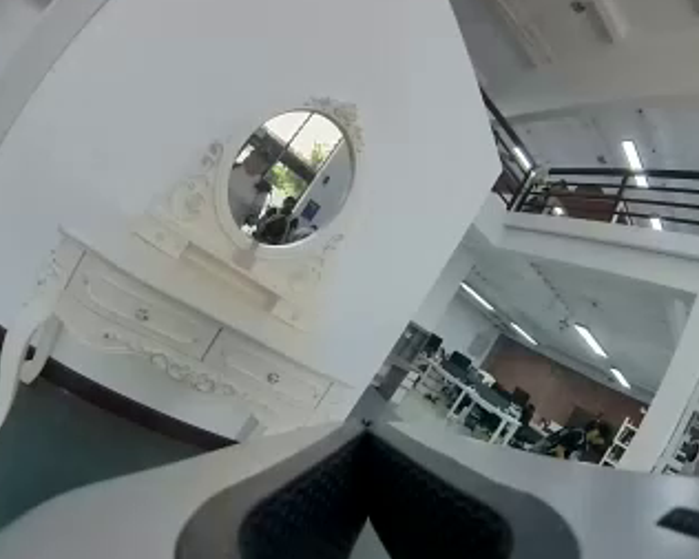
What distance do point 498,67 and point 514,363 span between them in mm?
5480

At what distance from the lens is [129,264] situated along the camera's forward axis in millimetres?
996

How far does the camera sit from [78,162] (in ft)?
3.128

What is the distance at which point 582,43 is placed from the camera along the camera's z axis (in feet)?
11.962

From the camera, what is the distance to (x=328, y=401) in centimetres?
109.7

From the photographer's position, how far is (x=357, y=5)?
1145 millimetres

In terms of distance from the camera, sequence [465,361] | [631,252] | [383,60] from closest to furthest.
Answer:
[383,60]
[631,252]
[465,361]

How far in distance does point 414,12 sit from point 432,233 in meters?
1.079

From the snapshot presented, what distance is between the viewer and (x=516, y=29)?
12.968 ft

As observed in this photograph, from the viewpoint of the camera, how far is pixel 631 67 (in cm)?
317.2

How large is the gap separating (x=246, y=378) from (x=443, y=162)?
4.214ft

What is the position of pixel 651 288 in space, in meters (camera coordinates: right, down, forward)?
(2.671, 0.132, 2.323)

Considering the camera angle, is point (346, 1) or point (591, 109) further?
point (591, 109)

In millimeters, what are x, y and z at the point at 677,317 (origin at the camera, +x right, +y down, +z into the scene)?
(3230, 448, 2453)

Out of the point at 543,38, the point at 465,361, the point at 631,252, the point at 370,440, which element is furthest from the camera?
the point at 465,361

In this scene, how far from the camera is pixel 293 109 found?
1.171 m

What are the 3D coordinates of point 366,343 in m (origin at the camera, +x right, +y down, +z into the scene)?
(0.078, 0.312, 1.606)

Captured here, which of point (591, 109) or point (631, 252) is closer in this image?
point (631, 252)

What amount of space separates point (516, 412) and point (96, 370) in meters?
6.578

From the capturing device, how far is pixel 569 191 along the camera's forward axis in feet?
11.495

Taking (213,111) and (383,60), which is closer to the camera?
(213,111)

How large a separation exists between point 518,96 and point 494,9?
4.796 feet

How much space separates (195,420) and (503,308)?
529.0 cm
